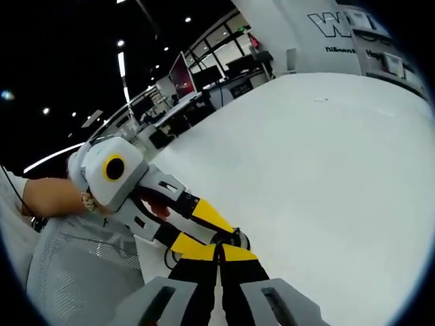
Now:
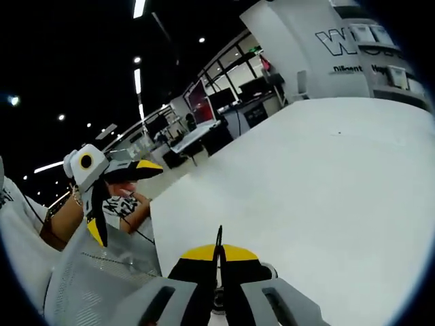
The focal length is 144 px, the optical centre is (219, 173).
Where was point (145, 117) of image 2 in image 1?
[131, 100]
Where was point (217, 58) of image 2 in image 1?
[203, 36]
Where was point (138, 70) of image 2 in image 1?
[121, 53]
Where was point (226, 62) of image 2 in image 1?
[213, 41]
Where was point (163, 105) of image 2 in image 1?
[149, 87]
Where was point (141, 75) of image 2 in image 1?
[125, 57]
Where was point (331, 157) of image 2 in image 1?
[319, 121]
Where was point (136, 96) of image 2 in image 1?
[120, 79]
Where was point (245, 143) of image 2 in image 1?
[229, 112]
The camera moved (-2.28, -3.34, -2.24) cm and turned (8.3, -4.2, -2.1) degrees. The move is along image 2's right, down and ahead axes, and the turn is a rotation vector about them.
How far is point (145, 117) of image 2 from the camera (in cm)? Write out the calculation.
Same point in image 1: (131, 100)
Lens distortion: too large to triangulate
Depth by eye ≈ 398.2 cm
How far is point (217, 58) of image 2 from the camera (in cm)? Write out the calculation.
Same point in image 1: (203, 36)
Lens distortion: too large to triangulate
Depth by eye ≈ 271.3 cm
